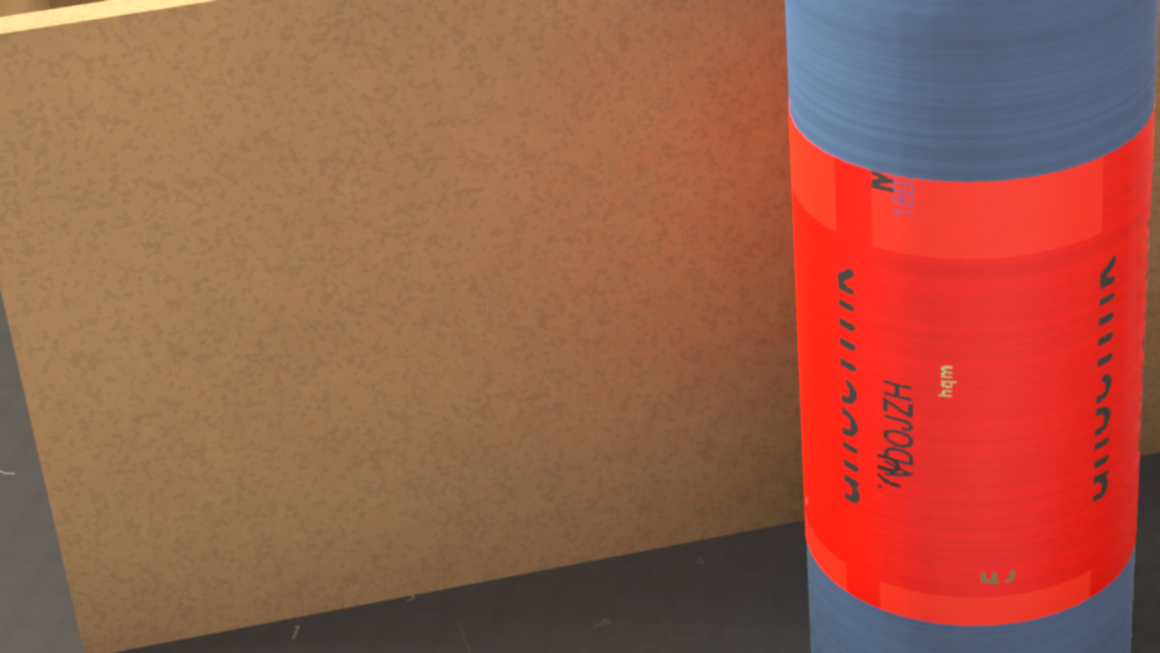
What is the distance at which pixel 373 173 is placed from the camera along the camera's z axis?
0.574 metres

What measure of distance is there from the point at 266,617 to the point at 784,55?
195 millimetres

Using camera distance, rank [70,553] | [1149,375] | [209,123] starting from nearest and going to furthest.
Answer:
[209,123] → [70,553] → [1149,375]

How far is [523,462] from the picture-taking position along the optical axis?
2.041 feet

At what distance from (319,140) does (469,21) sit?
44 mm

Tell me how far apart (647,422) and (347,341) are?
8.2 cm

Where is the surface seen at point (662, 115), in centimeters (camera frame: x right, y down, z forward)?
(2.0, -5.0, 58.2)

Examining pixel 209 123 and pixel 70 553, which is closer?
pixel 209 123

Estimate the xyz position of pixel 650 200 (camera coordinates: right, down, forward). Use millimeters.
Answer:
(17, -30, 593)

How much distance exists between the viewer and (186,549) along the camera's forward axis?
0.614 m

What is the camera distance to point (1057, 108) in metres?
0.480

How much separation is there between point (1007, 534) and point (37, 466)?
0.987ft

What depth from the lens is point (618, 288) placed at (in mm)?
603

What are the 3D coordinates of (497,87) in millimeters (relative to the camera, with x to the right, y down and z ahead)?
(-19, -55, 570)

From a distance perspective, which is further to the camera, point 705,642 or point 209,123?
point 705,642

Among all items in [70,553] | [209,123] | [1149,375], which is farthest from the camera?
[1149,375]

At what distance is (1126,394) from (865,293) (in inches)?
2.56

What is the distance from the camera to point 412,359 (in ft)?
1.970

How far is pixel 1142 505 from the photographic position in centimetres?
64.3

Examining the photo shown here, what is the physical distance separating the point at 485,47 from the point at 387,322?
0.074m

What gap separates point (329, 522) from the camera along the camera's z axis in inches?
24.36

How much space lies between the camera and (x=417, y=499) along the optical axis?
621 millimetres
